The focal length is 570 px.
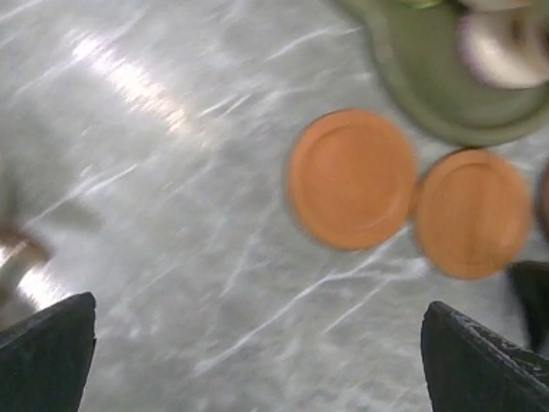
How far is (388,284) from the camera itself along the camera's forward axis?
38.2 cm

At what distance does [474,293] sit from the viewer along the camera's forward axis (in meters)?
0.40

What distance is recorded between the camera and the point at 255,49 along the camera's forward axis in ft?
1.17

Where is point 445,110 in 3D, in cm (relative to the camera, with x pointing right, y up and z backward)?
(11.4, 6.3, -37.8)

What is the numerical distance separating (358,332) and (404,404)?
2.56 inches

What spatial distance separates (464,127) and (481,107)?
0.065ft

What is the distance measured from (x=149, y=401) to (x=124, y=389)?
17mm

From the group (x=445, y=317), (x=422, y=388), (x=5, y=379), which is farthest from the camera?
(x=422, y=388)

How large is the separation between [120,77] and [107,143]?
40 mm

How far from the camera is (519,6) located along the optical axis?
33.0 centimetres

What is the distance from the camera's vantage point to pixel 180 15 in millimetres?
345

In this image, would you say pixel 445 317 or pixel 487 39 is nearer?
pixel 445 317

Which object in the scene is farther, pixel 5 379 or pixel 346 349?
pixel 346 349

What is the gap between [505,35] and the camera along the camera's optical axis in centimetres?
35.3

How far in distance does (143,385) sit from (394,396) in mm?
172

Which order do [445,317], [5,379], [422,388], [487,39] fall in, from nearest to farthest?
1. [5,379]
2. [445,317]
3. [487,39]
4. [422,388]

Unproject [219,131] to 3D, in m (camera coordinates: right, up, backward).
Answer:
(-0.034, 0.045, -0.352)

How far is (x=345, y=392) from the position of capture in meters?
0.38

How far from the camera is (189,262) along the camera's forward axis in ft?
1.15

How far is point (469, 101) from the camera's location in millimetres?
382

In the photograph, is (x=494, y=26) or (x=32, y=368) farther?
(x=494, y=26)

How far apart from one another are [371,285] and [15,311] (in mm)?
224

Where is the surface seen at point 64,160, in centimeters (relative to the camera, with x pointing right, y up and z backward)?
(-12.3, 2.6, -33.2)
